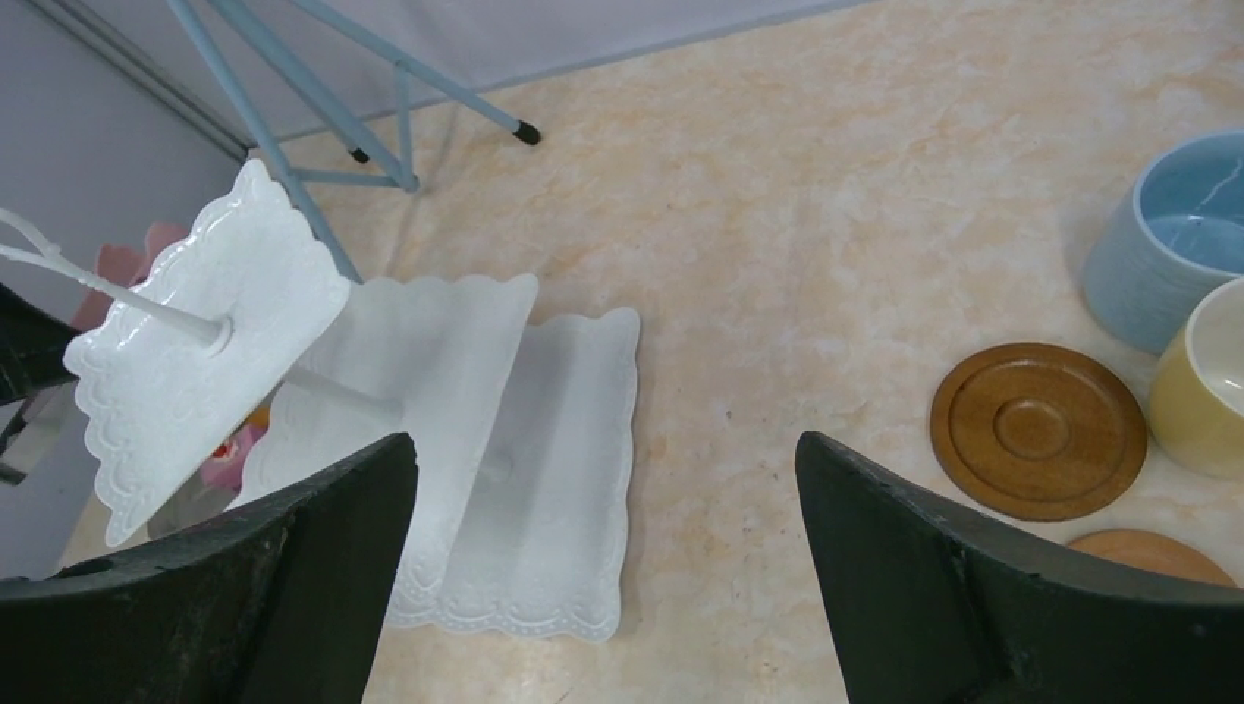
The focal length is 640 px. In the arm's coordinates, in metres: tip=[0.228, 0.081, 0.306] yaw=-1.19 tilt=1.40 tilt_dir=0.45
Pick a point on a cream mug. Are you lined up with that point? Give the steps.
Cream mug: at (1199, 382)
Going straight down, the gripper lands at: (796, 609)
Offset right in the image ≈ 0.203 m
Offset up in the image ≈ 0.074 m
Image right, in the arm's axes = (cos(yaw), sin(yaw)) = (cos(-1.19), sin(-1.19)) = (0.372, -0.928)
Image up, in the arm's axes = (-sin(yaw), cos(yaw)) = (0.928, 0.372)
Move = offset right * image right + offset up * image up = 0.203 * (0.372, -0.928) + 0.074 * (0.928, 0.372) = (0.144, -0.161) m
Goal = tip + move = (0.228, 0.081) + (0.144, -0.161) = (0.372, -0.080) m
Length of the move = sqrt(0.144^2 + (-0.161)^2) = 0.216 m
Lined up (within 0.02 m)? 0.216 >= 0.02, so no
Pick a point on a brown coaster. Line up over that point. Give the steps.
Brown coaster: at (1039, 431)
Going straight down, the gripper lands at: (796, 609)
Offset right in the image ≈ 0.156 m
Offset up in the image ≈ 0.089 m
Image right, in the arm's axes = (cos(yaw), sin(yaw)) = (cos(-1.19), sin(-1.19)) = (0.372, -0.928)
Image up, in the arm's axes = (-sin(yaw), cos(yaw)) = (0.928, 0.372)
Move = offset right * image right + offset up * image up = 0.156 * (0.372, -0.928) + 0.089 * (0.928, 0.372) = (0.141, -0.112) m
Goal = tip + move = (0.228, 0.081) + (0.141, -0.112) = (0.369, -0.031) m
Length of the move = sqrt(0.141^2 + (-0.112)^2) = 0.180 m
Already lined up (within 0.02 m)? 0.180 >= 0.02, so no
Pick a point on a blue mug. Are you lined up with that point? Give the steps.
Blue mug: at (1168, 253)
Going straight down, the gripper lands at: (796, 609)
Offset right in the image ≈ 0.219 m
Offset up in the image ≈ 0.147 m
Image right, in the arm's axes = (cos(yaw), sin(yaw)) = (cos(-1.19), sin(-1.19)) = (0.372, -0.928)
Image up, in the arm's axes = (-sin(yaw), cos(yaw)) = (0.928, 0.372)
Move = offset right * image right + offset up * image up = 0.219 * (0.372, -0.928) + 0.147 * (0.928, 0.372) = (0.218, -0.149) m
Goal = tip + move = (0.228, 0.081) + (0.218, -0.149) = (0.446, -0.068) m
Length of the move = sqrt(0.218^2 + (-0.149)^2) = 0.264 m
Lined up (within 0.02 m)? 0.264 >= 0.02, so no
